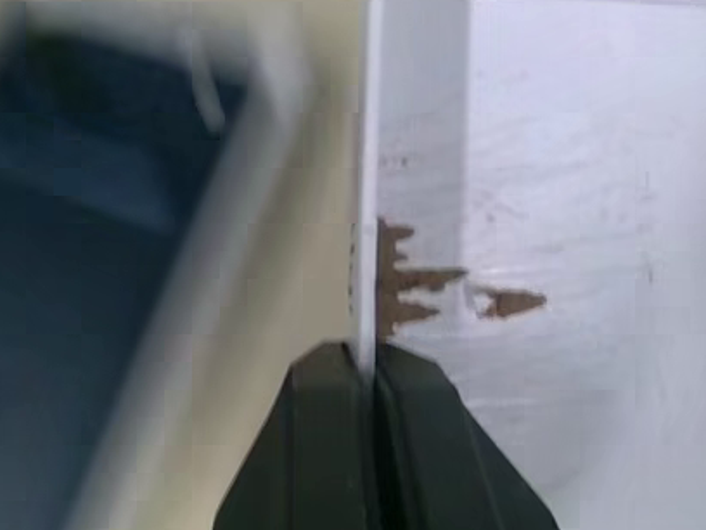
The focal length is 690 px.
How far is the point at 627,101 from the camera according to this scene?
5.15 inches

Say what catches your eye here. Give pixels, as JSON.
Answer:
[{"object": "blurred phone", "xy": [7, 323]}]

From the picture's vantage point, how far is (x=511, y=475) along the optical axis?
0.07m

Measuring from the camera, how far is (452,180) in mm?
122

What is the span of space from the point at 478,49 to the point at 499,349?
0.06 metres

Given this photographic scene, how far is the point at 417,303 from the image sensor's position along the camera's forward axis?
115mm

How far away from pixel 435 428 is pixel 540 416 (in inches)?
1.93

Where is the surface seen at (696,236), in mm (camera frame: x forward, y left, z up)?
(127, -61, 5)

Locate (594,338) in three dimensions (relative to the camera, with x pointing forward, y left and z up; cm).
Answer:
(11.8, -4.1, -1.3)

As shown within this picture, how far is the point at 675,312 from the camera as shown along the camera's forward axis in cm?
12.3

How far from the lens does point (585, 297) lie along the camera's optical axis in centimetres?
12.0

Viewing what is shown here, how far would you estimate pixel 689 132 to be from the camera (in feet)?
0.43

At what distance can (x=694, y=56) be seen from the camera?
13.6 cm

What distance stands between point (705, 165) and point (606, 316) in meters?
0.04

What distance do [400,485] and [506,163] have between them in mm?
73

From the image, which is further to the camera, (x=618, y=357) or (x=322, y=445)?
(x=618, y=357)

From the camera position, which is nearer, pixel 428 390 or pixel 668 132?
pixel 428 390

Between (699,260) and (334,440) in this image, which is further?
(699,260)
